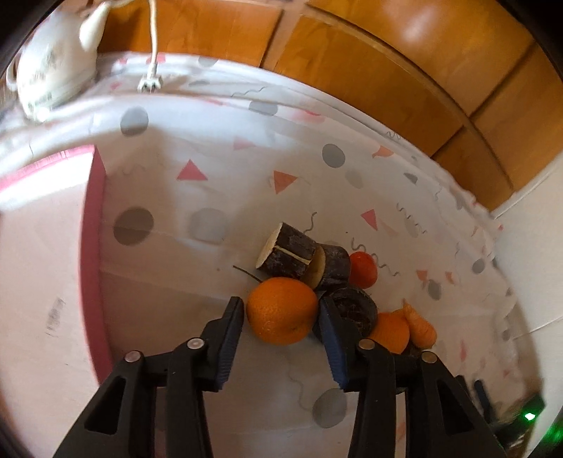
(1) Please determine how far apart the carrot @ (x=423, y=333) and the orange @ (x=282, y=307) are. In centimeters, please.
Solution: 12.0 centimeters or so.
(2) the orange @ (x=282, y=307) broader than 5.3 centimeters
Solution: Nope
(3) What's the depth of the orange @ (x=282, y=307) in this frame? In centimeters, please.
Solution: It's about 10.7 centimeters away.
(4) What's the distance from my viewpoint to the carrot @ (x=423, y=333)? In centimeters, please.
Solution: Looks like 13.2 centimeters.
